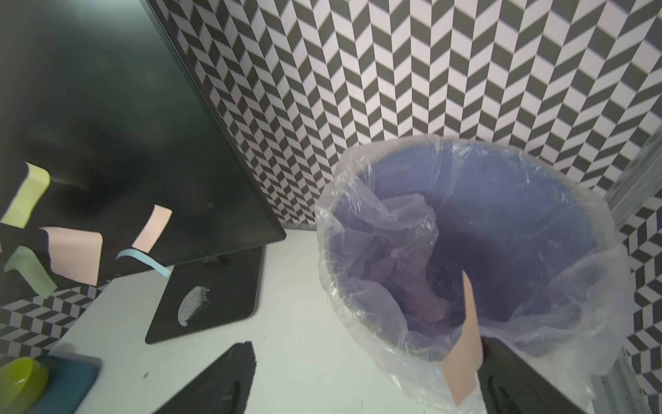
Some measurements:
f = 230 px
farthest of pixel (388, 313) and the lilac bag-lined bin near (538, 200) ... the lilac bag-lined bin near (538, 200)
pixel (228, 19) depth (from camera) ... 33 centimeters
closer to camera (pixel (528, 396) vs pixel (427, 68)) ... pixel (528, 396)
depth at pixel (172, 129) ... 25 centimeters
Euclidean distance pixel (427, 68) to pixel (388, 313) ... 31 centimeters
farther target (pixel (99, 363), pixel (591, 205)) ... pixel (99, 363)
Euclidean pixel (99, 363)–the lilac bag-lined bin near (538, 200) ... 85 centimeters
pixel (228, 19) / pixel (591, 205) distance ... 48 centimeters
